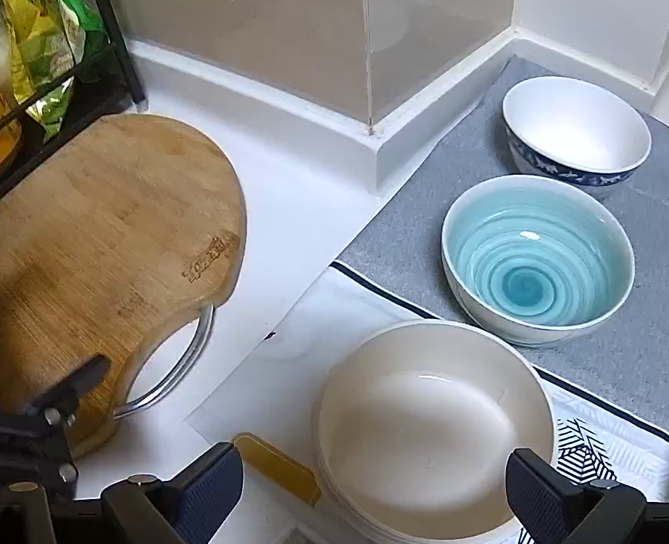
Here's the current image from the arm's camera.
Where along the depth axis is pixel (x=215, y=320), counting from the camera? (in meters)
0.357 meters
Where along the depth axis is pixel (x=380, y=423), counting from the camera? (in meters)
0.291 meters
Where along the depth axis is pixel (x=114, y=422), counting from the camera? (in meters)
0.311 meters
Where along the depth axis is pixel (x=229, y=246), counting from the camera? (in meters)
0.374 meters
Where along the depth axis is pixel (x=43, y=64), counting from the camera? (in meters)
0.436 meters
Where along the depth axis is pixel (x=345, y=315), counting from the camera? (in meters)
0.345 meters
